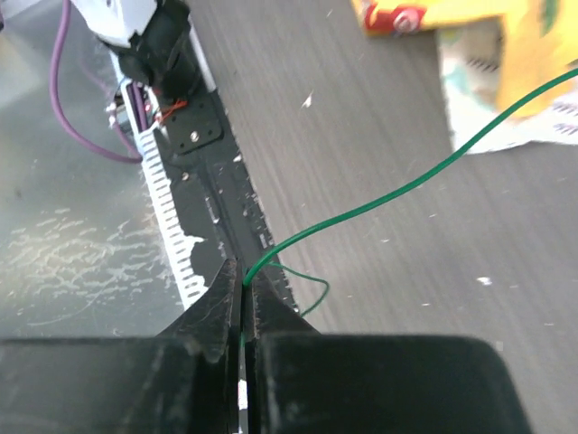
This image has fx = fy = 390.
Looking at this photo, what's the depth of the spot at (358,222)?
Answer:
45.1 centimeters.
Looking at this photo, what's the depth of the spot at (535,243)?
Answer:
42.0 centimeters.
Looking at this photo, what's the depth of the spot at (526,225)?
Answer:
42.5 centimeters.
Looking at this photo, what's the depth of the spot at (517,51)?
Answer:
37.4 centimeters.
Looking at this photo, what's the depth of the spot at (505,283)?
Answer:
41.8 centimeters.
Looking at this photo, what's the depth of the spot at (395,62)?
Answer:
47.9 centimeters.
